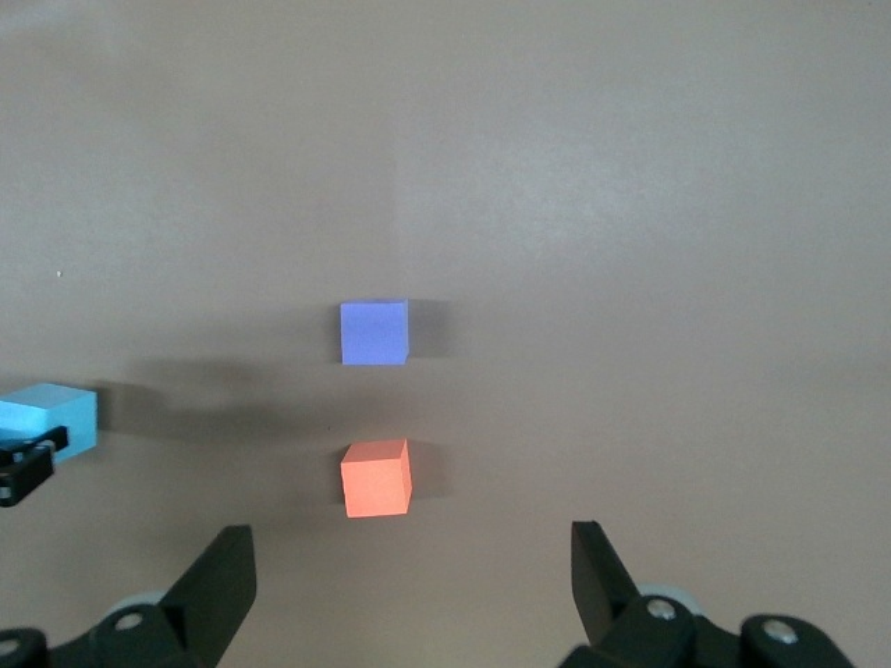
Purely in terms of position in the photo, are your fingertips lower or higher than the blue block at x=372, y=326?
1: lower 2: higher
1
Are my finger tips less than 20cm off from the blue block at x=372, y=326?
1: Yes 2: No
2
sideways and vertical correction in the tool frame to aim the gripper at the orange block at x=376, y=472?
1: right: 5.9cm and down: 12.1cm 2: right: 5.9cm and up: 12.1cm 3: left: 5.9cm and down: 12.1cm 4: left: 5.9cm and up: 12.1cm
3
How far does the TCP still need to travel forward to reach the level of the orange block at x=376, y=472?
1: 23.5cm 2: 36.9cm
2
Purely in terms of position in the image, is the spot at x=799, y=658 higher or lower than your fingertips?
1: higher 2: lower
2
